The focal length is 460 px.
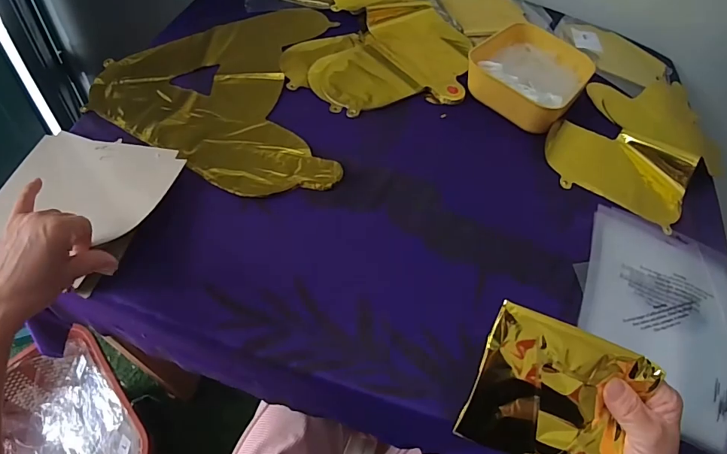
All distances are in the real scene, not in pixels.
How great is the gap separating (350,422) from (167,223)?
0.946 ft

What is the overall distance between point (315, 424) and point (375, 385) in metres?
0.220

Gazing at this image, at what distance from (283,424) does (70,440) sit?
0.618m

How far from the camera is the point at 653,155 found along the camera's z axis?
0.569 metres

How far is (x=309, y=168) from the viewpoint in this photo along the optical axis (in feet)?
1.625

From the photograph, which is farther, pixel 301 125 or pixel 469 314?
pixel 301 125

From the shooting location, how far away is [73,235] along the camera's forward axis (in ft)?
1.020

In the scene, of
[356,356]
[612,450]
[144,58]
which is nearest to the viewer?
[612,450]

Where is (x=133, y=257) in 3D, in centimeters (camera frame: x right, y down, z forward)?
(-23.2, 2.8, 42.8)

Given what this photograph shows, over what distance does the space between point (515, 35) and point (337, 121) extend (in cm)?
30.7

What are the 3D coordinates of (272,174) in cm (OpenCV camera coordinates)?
(-9.6, -5.7, 49.0)

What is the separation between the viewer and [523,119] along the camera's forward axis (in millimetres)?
541

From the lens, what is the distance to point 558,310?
426 mm

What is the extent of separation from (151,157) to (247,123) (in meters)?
0.122

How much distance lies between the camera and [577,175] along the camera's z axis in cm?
52.7

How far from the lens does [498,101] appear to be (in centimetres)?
55.2

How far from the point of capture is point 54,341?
57.3 cm

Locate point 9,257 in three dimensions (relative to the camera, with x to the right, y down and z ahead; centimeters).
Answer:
(-26.7, 1.6, 27.8)

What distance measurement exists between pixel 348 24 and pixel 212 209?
391 mm

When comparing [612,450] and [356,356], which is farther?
[356,356]

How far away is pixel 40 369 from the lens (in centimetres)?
82.7

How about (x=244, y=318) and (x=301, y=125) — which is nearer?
(x=244, y=318)

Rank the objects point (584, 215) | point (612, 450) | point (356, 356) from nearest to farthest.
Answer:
point (612, 450)
point (356, 356)
point (584, 215)
